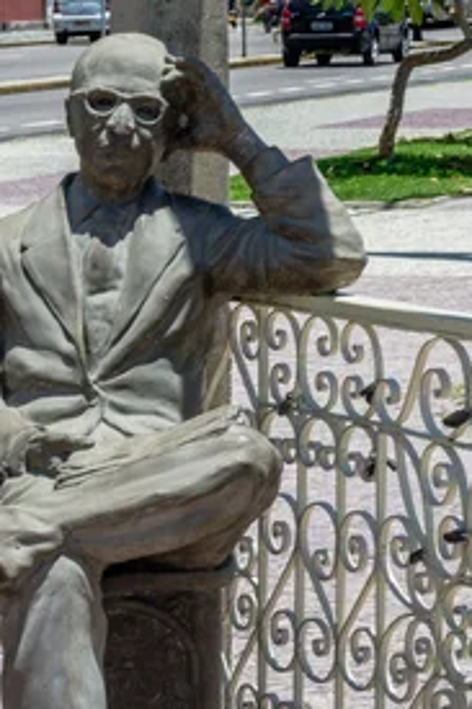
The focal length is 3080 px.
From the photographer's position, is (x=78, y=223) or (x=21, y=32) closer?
(x=78, y=223)

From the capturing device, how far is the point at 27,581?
5776 millimetres

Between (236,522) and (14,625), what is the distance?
47cm

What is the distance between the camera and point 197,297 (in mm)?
6198

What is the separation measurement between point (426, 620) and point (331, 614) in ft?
1.28

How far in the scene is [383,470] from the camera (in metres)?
6.33

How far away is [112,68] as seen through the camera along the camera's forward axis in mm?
6122

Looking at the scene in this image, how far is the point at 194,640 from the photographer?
6.27 metres

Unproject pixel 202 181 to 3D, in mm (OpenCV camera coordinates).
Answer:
(-75, -387, 6895)

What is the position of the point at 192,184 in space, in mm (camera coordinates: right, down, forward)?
(-98, -380, 6872)

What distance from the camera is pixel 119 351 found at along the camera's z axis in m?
6.11

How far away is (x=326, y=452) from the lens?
257 inches

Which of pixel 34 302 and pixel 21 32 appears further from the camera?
pixel 21 32

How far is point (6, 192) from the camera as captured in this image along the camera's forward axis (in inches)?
903

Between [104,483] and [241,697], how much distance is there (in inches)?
50.8

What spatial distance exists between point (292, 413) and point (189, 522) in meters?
0.86

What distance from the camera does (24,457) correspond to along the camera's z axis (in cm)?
597

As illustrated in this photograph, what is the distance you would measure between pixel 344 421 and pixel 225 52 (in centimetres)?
96

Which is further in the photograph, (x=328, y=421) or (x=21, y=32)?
(x=21, y=32)

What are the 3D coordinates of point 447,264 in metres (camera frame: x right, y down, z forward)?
(1.19, -0.51, 17.33)

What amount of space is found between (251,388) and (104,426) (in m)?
0.81
